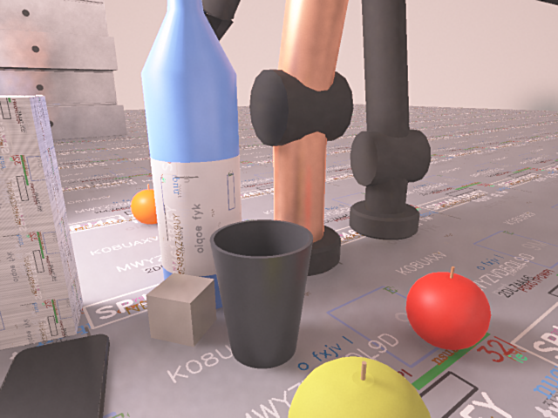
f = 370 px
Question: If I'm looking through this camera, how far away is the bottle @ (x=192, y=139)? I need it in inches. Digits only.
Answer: 13.1

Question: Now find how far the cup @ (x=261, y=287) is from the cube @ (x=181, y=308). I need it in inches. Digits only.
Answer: 3.6

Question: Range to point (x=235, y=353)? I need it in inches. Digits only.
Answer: 12.3

